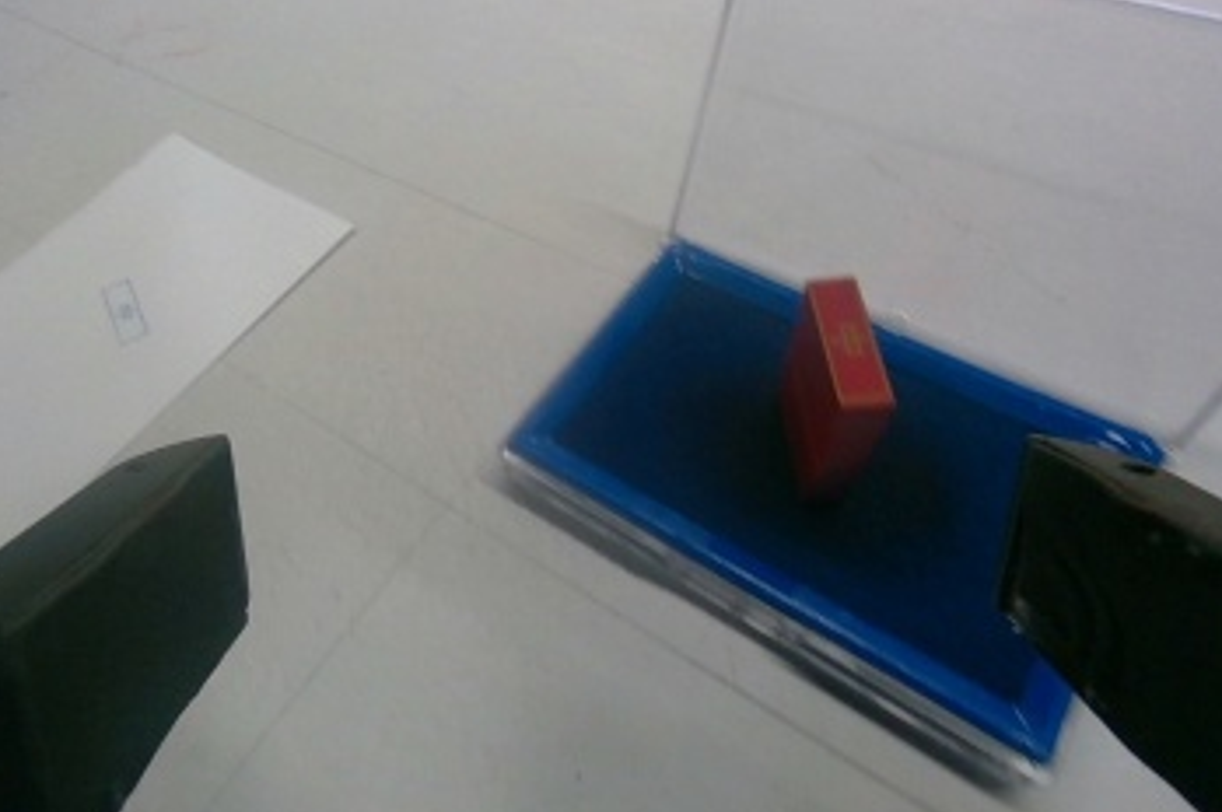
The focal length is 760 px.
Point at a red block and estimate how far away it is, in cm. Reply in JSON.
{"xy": [835, 383], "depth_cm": 14.9}
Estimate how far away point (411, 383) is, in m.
0.230
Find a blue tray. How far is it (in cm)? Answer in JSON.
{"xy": [649, 407], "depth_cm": 19.7}
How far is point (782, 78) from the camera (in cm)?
28.3
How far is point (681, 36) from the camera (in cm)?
30.4
